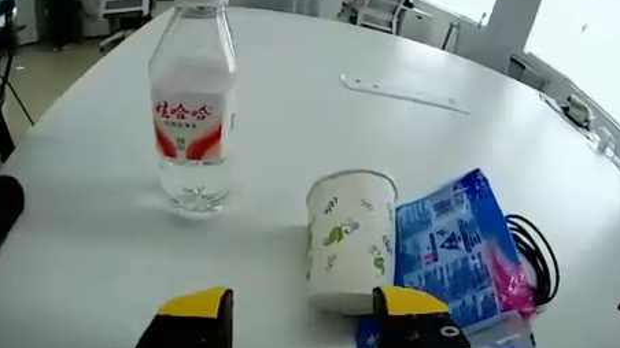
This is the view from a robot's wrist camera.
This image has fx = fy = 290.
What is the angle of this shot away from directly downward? Approx. 50 degrees
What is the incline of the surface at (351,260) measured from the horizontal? Approx. 29 degrees
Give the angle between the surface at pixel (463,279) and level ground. Approx. 54 degrees
